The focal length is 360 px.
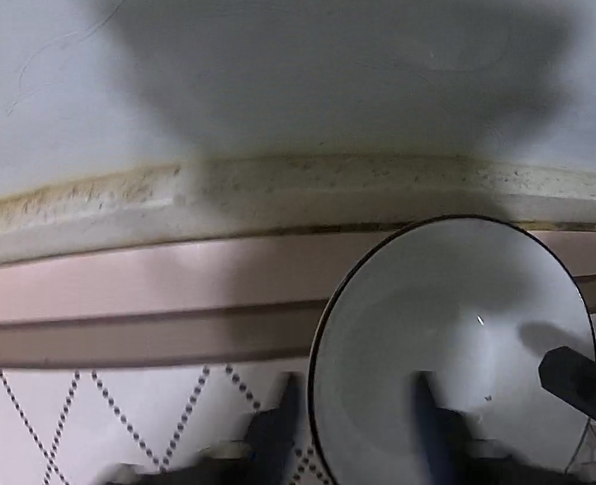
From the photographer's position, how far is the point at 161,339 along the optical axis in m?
0.148

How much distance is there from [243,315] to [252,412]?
0.042m

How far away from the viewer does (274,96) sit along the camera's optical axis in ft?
0.426

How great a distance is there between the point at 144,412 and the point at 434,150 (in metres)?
0.187

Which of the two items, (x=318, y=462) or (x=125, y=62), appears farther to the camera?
(x=318, y=462)

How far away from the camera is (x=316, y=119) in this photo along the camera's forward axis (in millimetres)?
143

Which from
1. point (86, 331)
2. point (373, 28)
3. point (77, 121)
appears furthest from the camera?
point (86, 331)

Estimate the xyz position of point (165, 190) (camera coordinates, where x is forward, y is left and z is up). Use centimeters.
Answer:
(15.1, 5.9, 2.4)

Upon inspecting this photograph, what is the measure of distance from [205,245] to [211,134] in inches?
1.91

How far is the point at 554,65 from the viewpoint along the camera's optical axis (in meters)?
0.101

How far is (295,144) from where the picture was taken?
0.515ft

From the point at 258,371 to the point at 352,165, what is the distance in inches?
3.92

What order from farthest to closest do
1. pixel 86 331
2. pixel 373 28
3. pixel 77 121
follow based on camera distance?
pixel 86 331 > pixel 77 121 > pixel 373 28

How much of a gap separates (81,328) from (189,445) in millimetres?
74

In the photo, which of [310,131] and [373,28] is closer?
[373,28]

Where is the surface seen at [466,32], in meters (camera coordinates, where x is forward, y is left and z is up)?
(0.094, -0.051, 0.071)

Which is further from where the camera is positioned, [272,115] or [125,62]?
[272,115]

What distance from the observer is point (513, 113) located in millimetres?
137

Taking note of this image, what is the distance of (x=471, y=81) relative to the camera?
120 mm

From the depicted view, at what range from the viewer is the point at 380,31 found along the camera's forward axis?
0.098 m

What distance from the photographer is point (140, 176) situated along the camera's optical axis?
0.149 metres

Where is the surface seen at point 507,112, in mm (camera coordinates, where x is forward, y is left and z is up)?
(137, -92, 63)
